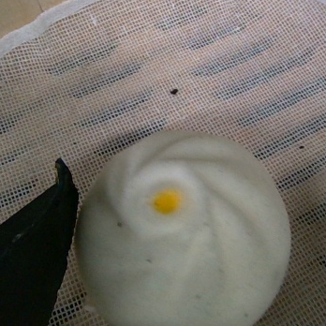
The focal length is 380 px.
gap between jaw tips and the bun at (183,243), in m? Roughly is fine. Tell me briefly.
It's 0.02 metres.
